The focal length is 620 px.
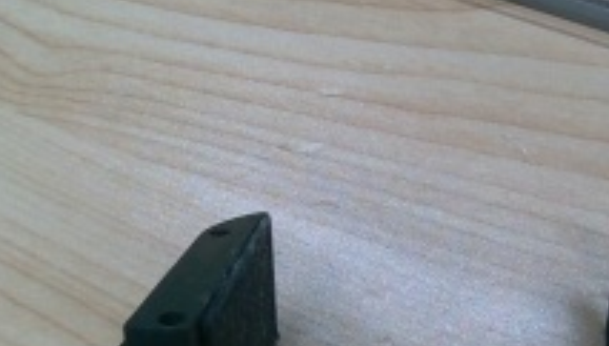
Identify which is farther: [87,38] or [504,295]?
[87,38]

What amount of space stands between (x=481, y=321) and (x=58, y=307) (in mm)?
74

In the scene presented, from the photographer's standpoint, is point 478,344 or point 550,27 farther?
point 550,27

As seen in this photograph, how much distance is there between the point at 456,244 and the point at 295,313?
0.031 m

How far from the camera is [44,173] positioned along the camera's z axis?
5.20 inches

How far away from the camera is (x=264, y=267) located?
8.6cm

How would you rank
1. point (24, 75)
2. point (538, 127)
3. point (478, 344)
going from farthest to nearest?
point (24, 75) > point (538, 127) > point (478, 344)

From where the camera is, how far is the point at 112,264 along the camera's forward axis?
4.63 inches

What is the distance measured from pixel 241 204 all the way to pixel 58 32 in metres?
0.067

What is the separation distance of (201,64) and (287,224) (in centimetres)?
4.7

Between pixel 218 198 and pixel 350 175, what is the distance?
1.01 inches

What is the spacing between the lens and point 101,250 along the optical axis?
0.120m

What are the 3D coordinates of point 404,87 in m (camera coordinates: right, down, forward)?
(0.022, -0.018, 0.134)

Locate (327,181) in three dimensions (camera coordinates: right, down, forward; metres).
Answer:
(0.005, 0.002, 0.123)

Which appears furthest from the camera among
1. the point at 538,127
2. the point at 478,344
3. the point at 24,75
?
the point at 24,75

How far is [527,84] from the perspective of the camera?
0.430 ft

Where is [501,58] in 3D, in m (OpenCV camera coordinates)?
(0.044, -0.025, 0.136)

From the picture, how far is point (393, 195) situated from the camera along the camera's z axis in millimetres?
119

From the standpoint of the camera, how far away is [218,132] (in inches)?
5.24

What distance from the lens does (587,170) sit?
0.117 metres

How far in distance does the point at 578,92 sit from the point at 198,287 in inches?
3.80

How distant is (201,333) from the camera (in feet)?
0.204

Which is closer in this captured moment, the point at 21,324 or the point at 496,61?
the point at 21,324
